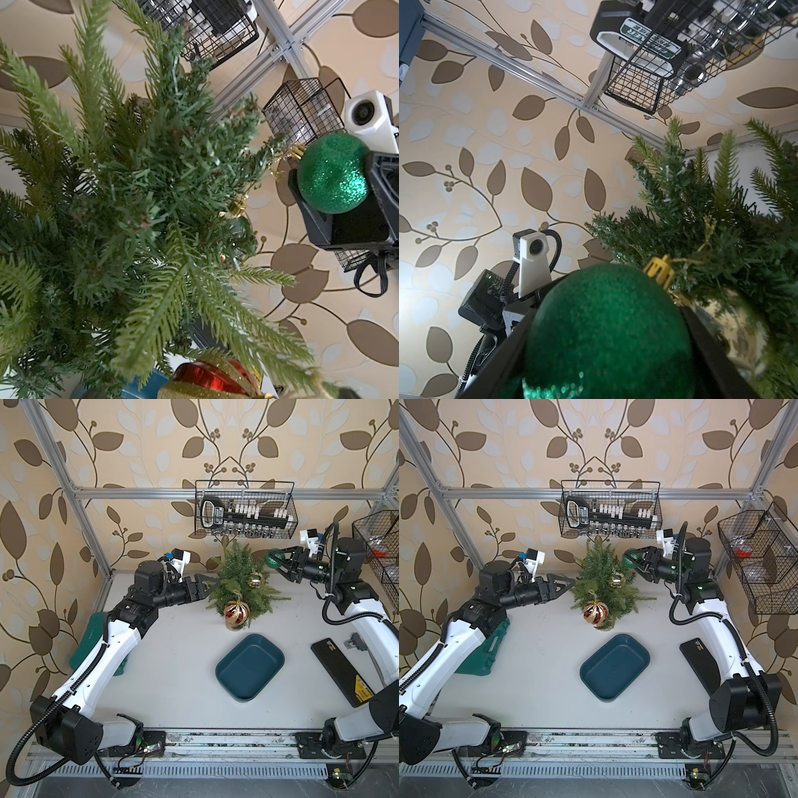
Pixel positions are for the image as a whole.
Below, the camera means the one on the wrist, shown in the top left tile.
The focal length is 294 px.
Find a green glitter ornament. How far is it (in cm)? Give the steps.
Position in the image: (333, 174)
Edge pixels: (297, 173), (364, 173)
Span in pixels = 364 - 297 = 67 px
Physical span ~ 5.1 cm
Distance from the camera = focal length * physical span / span in pixels = 294 * 5.1 / 67 = 22.4 cm
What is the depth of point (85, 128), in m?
0.175
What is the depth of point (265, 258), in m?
0.818
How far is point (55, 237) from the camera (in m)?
0.203
